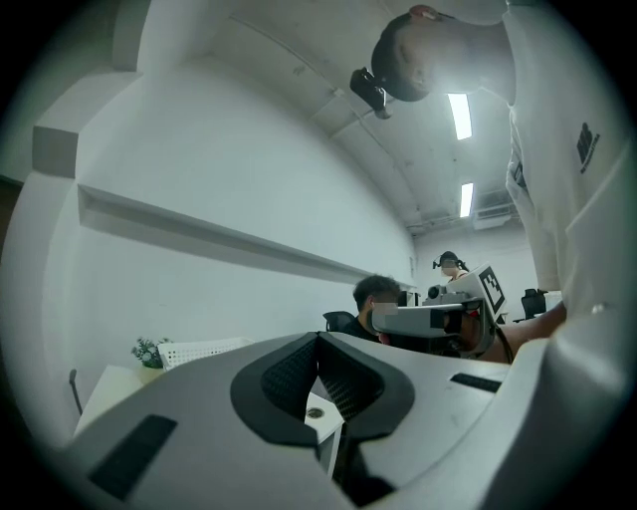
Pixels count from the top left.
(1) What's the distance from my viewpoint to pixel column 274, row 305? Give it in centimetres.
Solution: Roughly 98.7 cm
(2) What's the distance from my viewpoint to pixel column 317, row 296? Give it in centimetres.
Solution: Roughly 128.9 cm
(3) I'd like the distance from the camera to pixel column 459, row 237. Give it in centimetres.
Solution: Roughly 365.9 cm
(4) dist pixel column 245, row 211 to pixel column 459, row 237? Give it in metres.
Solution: Roughly 5.482 m
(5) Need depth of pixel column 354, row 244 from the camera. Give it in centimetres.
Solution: Roughly 165.3 cm
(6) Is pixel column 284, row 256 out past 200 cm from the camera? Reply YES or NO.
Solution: NO
